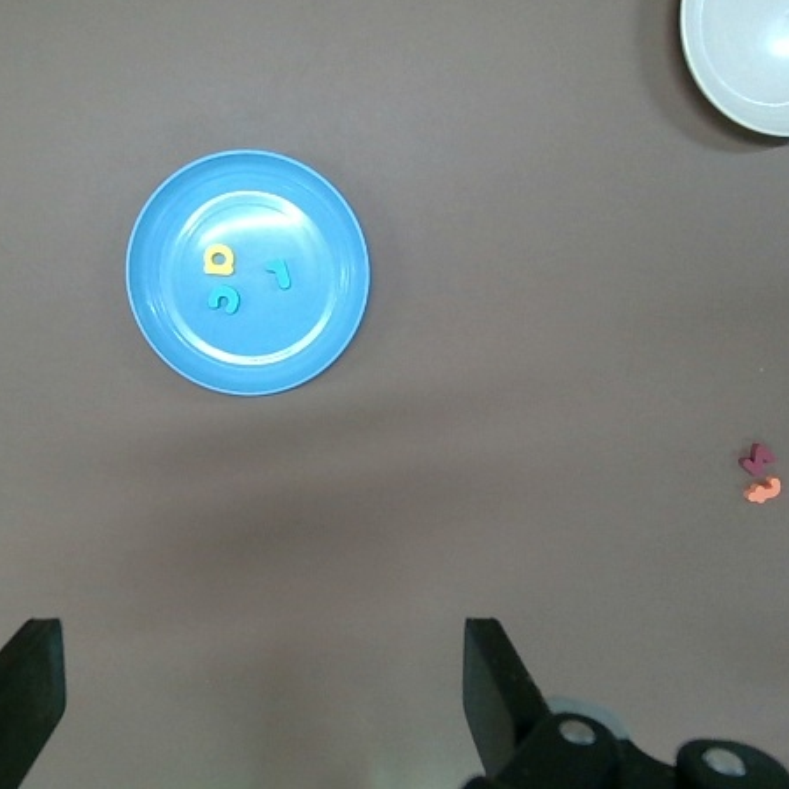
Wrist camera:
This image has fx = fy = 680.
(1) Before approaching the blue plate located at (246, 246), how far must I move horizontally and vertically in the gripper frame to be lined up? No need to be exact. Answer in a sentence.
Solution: The gripper should go 4 centimetres left and 13 centimetres up.
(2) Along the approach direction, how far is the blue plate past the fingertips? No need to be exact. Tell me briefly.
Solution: 41 centimetres ahead.
